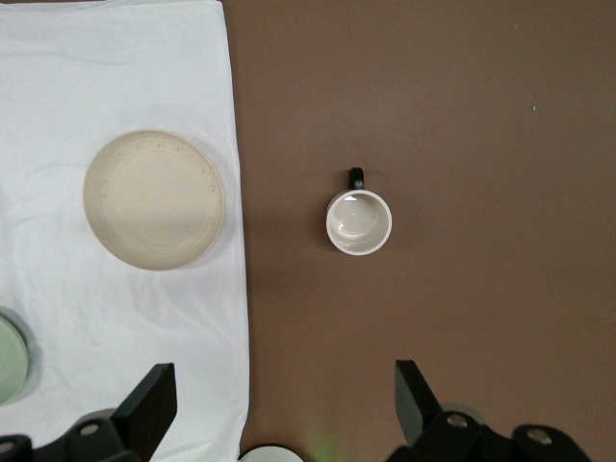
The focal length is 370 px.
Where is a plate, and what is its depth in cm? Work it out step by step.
Pixel: (152, 190)
Opposite edges: (84, 200), (223, 200)
Size in pixels = 223 - 84 = 139 px
Real size ≈ 22.2 cm
Distance from the camera = focal length * real size / size in pixels = 370 * 22.2 / 139 = 59.1 cm
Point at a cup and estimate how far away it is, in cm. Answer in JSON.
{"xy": [358, 214], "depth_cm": 61.9}
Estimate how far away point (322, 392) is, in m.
0.687
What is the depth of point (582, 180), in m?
0.610
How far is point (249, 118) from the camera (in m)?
0.595
